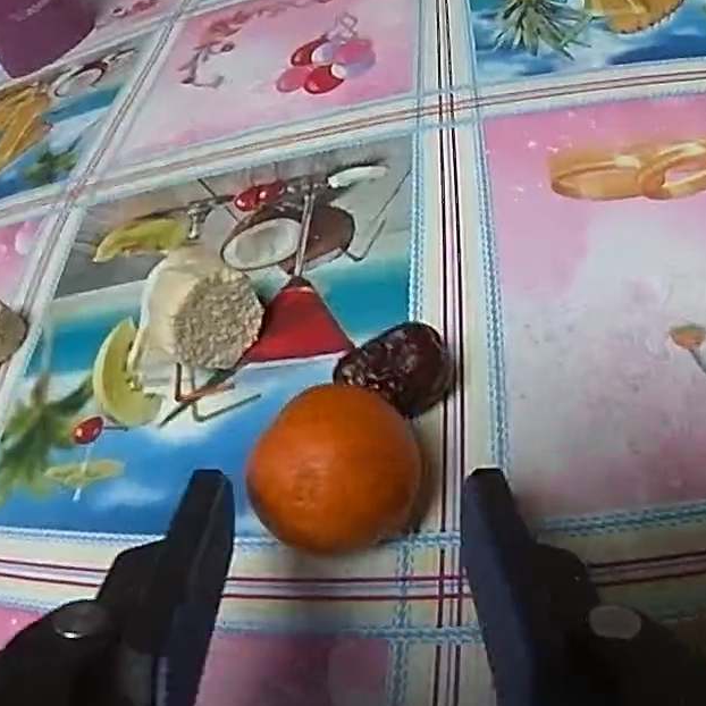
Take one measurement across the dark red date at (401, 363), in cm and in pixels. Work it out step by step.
Physical size ~ 2.1 cm
Edges: (362, 344), (452, 389)
Size in pixels = sqrt((452 - 362)**2 + (389 - 344)**2) = 101 px
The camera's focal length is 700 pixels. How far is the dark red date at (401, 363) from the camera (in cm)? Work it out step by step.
Depth = focal length * physical size / size in pixels = 700 * 2.1 / 101 = 14.6 cm
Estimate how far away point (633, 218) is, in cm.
16.6
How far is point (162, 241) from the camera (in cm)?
21.8
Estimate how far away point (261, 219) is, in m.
0.209
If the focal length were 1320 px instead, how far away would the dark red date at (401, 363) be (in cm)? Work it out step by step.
Depth = focal length * physical size / size in pixels = 1320 * 2.1 / 101 = 27.4 cm
